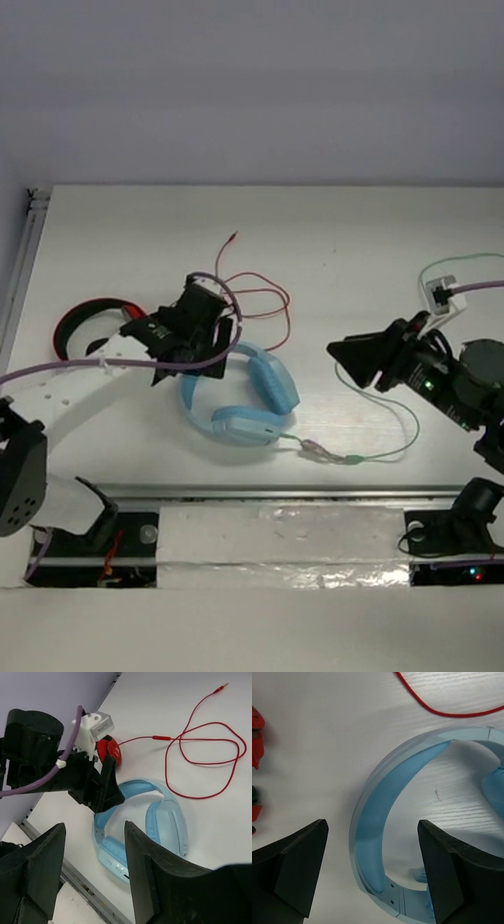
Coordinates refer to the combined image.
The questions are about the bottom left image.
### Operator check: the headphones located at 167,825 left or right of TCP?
right

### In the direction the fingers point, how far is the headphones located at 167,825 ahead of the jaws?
0.107 m

